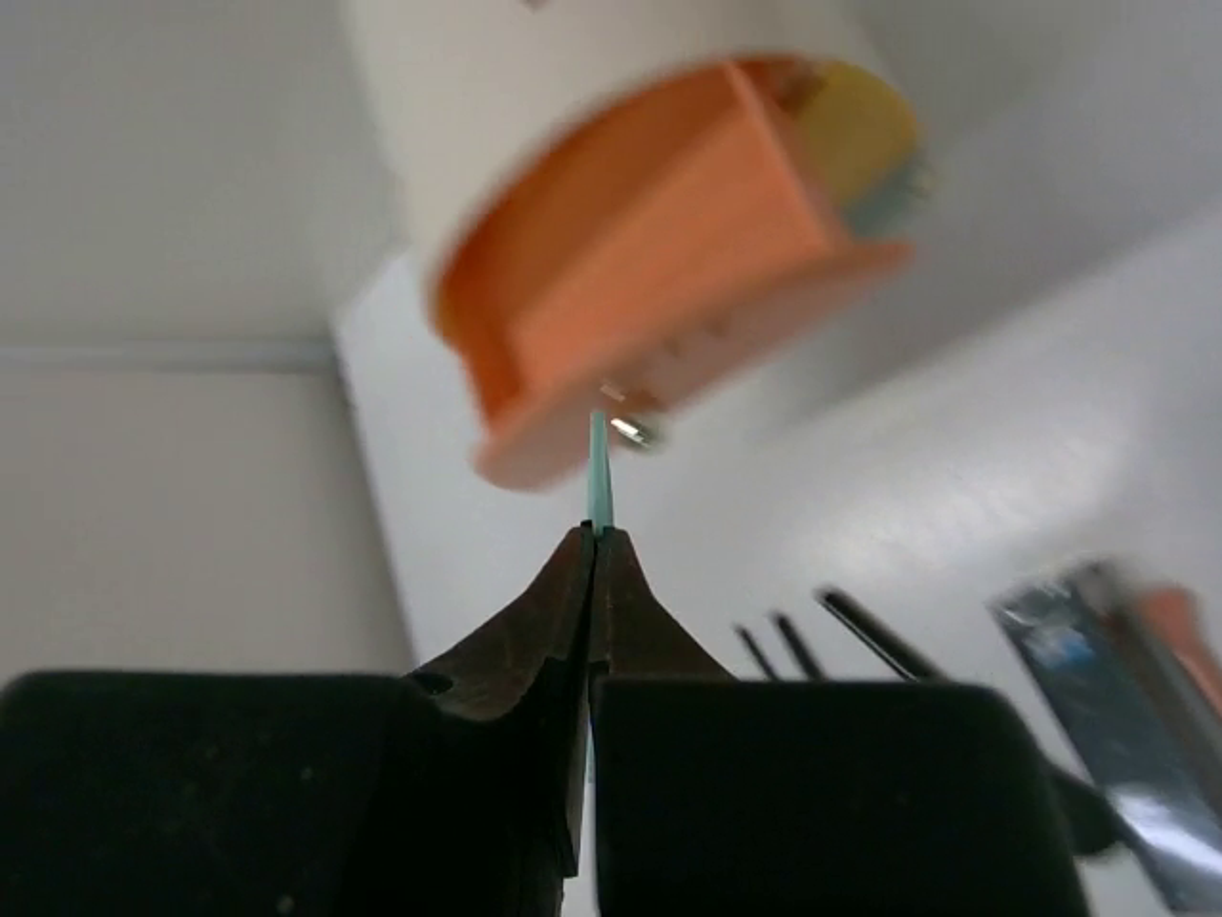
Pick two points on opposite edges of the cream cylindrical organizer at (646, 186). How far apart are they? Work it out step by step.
Physical size ≈ 20.4 cm
Edge pixels: (416, 252), (902, 99)
Size in pixels = √((902 - 416)² + (252 - 99)²) = 510 px
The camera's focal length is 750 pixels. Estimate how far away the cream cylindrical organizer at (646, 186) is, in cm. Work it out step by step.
Depth = focal length × physical size / size in pixels = 750 × 20.4 / 510 = 30.0 cm
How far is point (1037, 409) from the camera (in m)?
0.381
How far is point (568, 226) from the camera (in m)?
0.341
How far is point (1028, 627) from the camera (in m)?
0.352
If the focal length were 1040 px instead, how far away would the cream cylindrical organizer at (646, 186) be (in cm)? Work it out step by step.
Depth = focal length × physical size / size in pixels = 1040 × 20.4 / 510 = 41.6 cm
